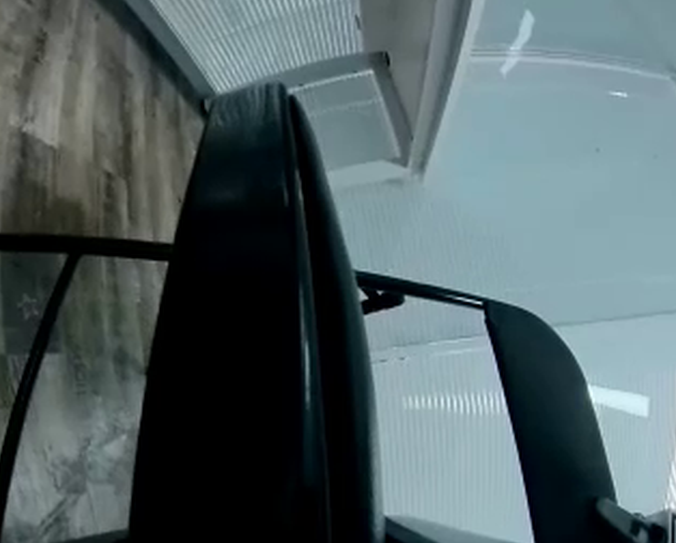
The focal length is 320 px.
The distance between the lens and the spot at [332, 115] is 136.6 cm.
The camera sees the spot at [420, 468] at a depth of 103.6 cm.
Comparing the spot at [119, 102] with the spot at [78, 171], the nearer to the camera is the spot at [78, 171].
